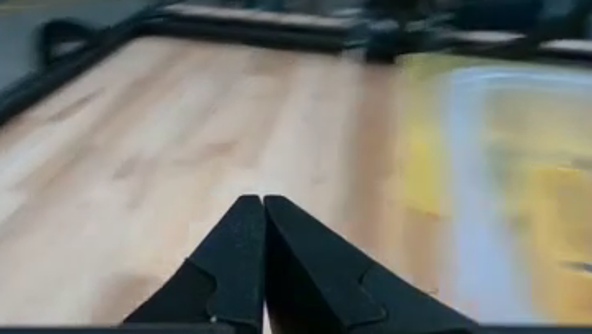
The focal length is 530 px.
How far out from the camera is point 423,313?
0.064 meters

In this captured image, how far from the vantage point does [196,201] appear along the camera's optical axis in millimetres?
404

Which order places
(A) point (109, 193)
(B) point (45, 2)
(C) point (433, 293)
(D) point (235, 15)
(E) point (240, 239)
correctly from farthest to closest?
(B) point (45, 2) → (D) point (235, 15) → (A) point (109, 193) → (C) point (433, 293) → (E) point (240, 239)

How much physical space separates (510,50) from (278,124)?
34.1 centimetres

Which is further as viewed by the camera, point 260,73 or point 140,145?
point 260,73

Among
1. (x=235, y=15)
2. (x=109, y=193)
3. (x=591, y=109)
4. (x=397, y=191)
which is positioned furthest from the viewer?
(x=235, y=15)

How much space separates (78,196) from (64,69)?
0.254m

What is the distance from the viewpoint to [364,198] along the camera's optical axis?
0.428 m

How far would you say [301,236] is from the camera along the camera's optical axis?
0.086 m

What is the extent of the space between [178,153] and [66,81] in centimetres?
21.7

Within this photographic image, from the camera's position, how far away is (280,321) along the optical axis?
9.0cm

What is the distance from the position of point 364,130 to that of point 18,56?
3.074m

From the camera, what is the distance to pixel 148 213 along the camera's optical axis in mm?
386

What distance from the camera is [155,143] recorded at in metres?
0.476

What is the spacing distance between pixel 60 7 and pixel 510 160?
4384 millimetres

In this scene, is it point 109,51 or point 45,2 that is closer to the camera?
point 109,51

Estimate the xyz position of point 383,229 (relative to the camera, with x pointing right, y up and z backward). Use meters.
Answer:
(0.061, -0.044, -0.396)

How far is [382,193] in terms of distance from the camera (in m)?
0.438

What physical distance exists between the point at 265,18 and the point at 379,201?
494 millimetres

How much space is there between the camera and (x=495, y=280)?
0.829 feet

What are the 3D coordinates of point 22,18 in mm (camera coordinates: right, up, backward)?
(-2025, 1093, -3640)

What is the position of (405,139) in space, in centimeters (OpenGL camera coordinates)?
(10.1, 2.7, -52.2)

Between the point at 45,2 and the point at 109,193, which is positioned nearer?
the point at 109,193
